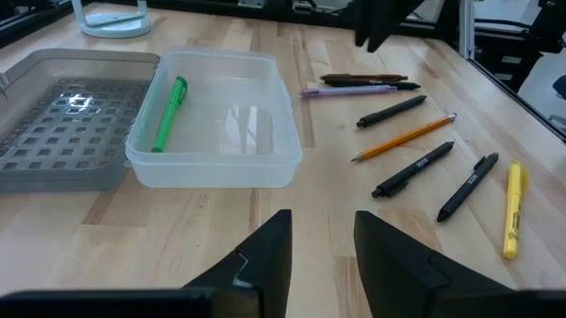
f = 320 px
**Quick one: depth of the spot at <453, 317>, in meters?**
0.049 m

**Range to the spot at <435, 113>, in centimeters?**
42.1 cm

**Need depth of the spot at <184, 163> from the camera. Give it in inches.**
9.6 in

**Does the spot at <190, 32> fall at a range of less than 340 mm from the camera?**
no

